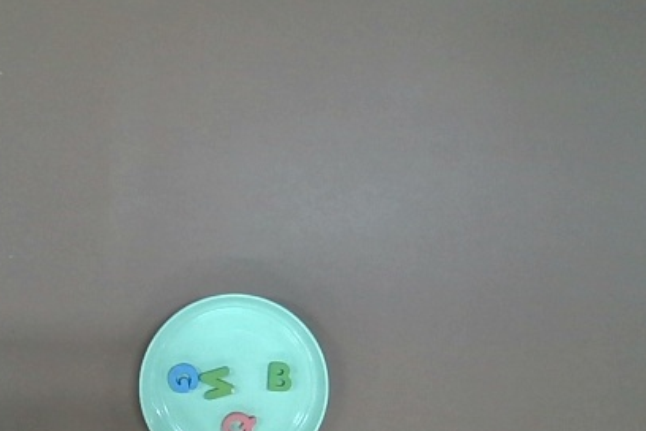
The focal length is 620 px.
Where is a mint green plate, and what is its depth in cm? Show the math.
Position in the image: (235, 369)
Endpoints: (140, 387), (328, 387)
Size in pixels = 328 - 140 = 188 px
Actual size: about 19.8 cm
Distance from the camera = focal length * actual size / size in pixels = 620 * 19.8 / 188 = 65.3 cm
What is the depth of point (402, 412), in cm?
67.0
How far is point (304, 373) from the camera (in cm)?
66.0
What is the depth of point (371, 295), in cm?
65.9
